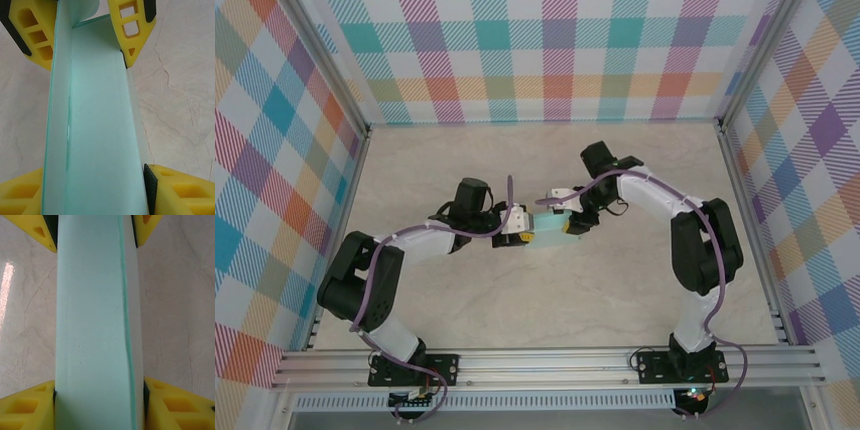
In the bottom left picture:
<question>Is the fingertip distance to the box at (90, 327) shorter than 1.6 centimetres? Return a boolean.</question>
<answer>False</answer>
